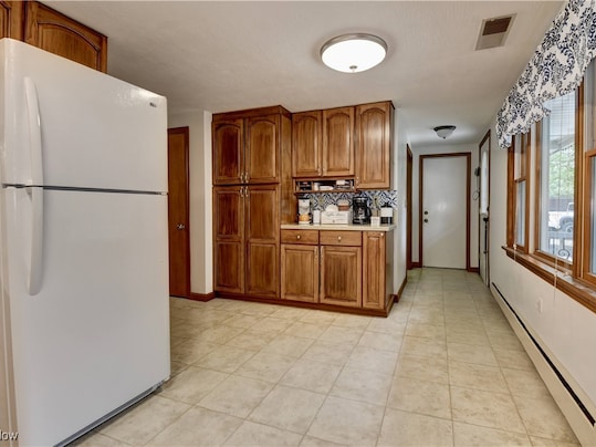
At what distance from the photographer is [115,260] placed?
1687 millimetres

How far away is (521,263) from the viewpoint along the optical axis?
2627 millimetres

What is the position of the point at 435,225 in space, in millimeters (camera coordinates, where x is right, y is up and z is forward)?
(2511, -32, 5709)

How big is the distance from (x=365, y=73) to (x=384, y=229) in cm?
143

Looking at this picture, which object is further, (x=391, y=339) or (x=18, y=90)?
(x=391, y=339)

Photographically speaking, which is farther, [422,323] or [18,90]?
[422,323]

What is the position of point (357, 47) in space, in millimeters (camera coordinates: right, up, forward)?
(390, 1142, 2051)

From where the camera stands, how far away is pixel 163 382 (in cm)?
203

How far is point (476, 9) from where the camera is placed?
1.74 m

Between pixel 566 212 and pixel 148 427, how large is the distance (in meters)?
2.78

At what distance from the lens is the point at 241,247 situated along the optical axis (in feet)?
12.7

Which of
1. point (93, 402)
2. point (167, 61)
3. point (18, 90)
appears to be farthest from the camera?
point (167, 61)

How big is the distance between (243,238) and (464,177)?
4032 millimetres

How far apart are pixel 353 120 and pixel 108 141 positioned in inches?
99.2

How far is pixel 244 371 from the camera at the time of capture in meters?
2.21

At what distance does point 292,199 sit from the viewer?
3.92m

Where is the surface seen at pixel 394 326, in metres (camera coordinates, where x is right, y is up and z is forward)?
(0.91, -0.97, 2.96)

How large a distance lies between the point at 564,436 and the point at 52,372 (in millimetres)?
2374

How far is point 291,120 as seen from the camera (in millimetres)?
3802

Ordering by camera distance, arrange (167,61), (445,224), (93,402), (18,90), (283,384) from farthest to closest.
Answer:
(445,224) > (167,61) > (283,384) > (93,402) > (18,90)

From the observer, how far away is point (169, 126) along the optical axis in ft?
13.3

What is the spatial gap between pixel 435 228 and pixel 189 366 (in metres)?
4.81
